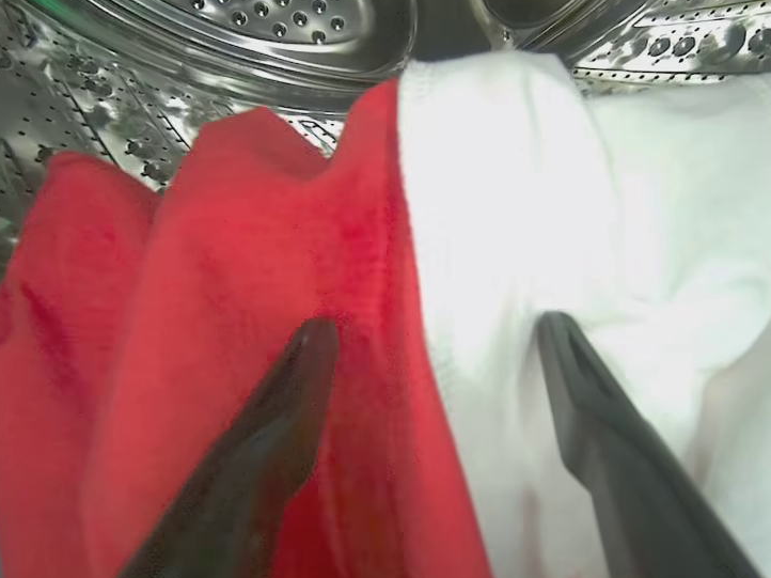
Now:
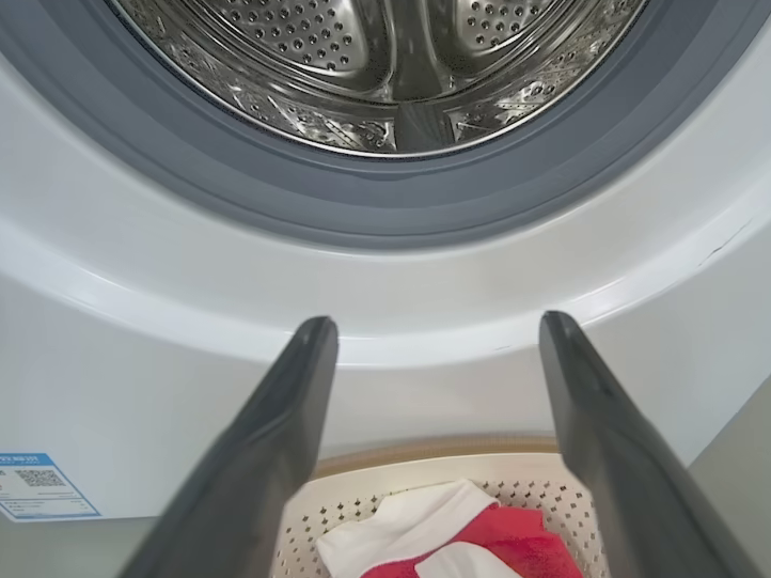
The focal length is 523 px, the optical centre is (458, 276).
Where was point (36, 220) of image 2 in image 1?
out of view
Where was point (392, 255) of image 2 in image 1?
out of view
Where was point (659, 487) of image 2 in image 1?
on the gripper
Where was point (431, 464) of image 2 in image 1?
out of view
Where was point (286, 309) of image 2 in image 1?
out of view
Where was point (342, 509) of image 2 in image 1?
out of view
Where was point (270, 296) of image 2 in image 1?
out of view
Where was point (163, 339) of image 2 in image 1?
out of view
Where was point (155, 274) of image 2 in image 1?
out of view
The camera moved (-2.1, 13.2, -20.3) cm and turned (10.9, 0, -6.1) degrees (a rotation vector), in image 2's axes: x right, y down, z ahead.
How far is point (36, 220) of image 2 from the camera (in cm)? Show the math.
Match in image 1: out of view, so can't triangulate
Depth ≈ 24.7 cm
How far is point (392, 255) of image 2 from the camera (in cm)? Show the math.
Match in image 1: out of view, so can't triangulate
Depth ≈ 29.7 cm
